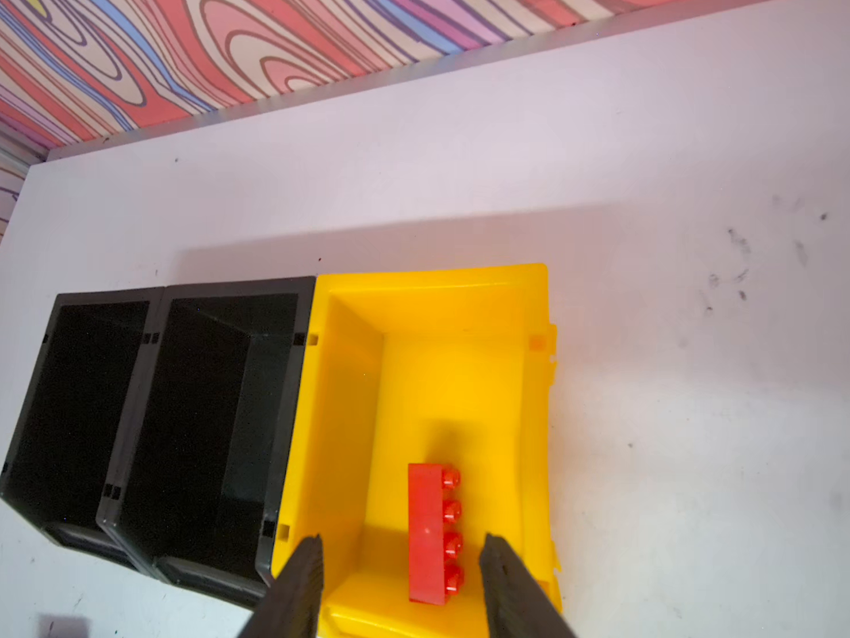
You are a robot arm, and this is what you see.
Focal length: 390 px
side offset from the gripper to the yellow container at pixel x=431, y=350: Right by 1.0 inches
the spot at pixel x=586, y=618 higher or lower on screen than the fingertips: Lower
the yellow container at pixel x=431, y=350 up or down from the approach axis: Down
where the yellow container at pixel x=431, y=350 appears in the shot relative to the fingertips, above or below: Above
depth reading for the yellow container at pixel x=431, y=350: 10.2 inches
